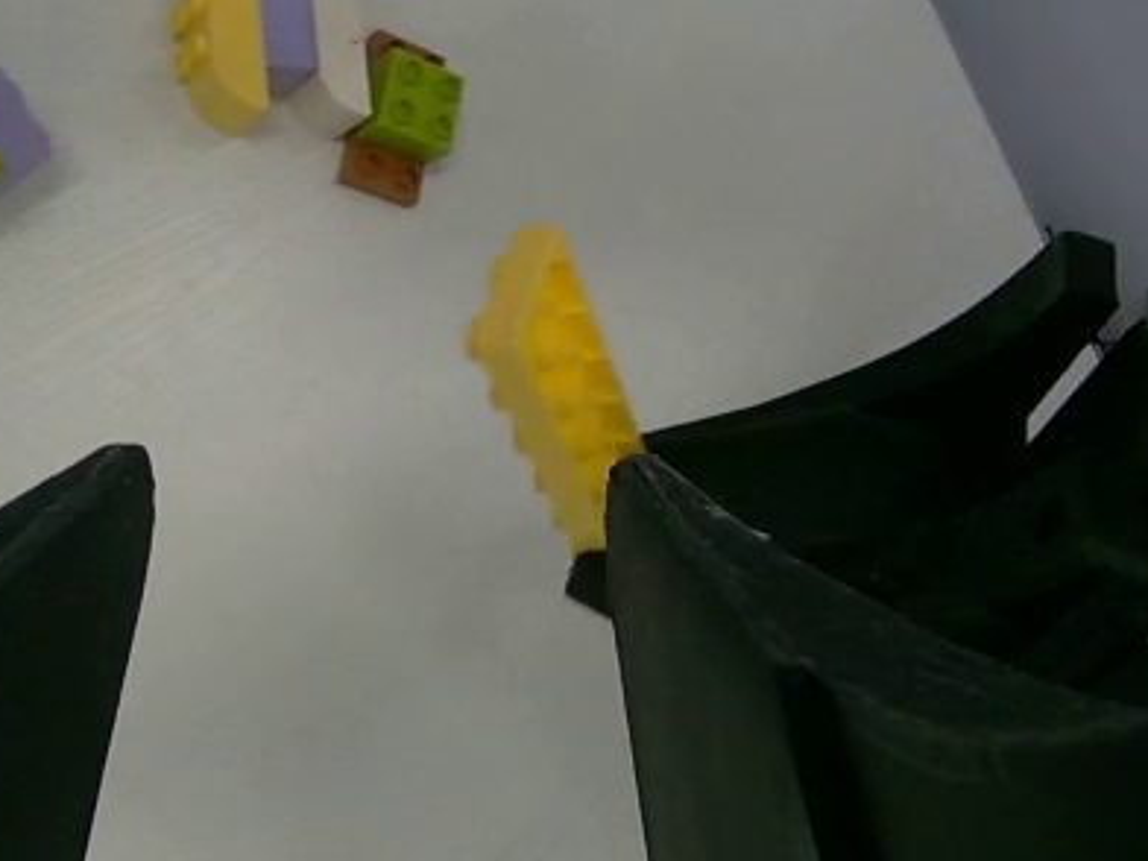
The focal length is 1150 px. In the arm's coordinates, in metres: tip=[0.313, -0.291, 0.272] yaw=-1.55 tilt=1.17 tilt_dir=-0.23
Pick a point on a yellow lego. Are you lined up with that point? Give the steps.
Yellow lego: at (537, 341)
Going straight down, the gripper lands at: (3, 542)
Gap right in the picture ≈ 0.062 m
Gap up in the picture ≈ 0.035 m
Picture right, in the arm's axes = (cos(yaw), sin(yaw)) = (cos(-1.55), sin(-1.55)) = (0.021, -1.000)
Picture up, in the arm's axes = (-sin(yaw), cos(yaw)) = (1.000, 0.021)
Move = gap right * picture right + gap up * picture up = 0.062 * (0.021, -1.000) + 0.035 * (1.000, 0.021) = (0.036, -0.061) m
Target = tip + move = (0.313, -0.291) + (0.036, -0.061) = (0.349, -0.352) m
Length of the move = sqrt(0.036^2 + (-0.061)^2) = 0.071 m
Lined up (within 0.02 m)? 0.071 >= 0.02, so no
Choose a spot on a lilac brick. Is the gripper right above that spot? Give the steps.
Lilac brick: at (291, 39)
Going straight down, the gripper lands at: (3, 542)
Gap right in the picture ≈ 0.075 m
Gap up in the picture ≈ 0.173 m
Picture right, in the arm's axes = (cos(yaw), sin(yaw)) = (cos(-1.55), sin(-1.55)) = (0.021, -1.000)
Picture up, in the arm's axes = (-sin(yaw), cos(yaw)) = (1.000, 0.021)
Move = gap right * picture right + gap up * picture up = 0.075 * (0.021, -1.000) + 0.173 * (1.000, 0.021) = (0.175, -0.071) m
Target = tip + move = (0.313, -0.291) + (0.175, -0.071) = (0.488, -0.362) m
Length of the move = sqrt(0.175^2 + (-0.071)^2) = 0.189 m
Lined up (within 0.02 m)? 0.189 >= 0.02, so no
